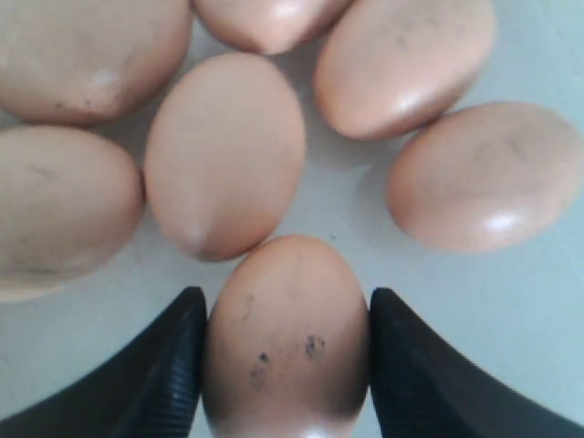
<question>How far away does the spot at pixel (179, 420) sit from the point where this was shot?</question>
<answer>Somewhere near 0.094 m.</answer>
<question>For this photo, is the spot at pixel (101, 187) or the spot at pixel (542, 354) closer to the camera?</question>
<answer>The spot at pixel (101, 187), I think.</answer>
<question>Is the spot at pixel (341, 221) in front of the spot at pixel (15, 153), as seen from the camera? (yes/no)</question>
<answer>No</answer>
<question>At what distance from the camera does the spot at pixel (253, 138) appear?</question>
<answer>Close to 0.113 m.</answer>
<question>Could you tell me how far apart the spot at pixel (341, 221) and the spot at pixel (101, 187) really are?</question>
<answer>~0.082 m</answer>
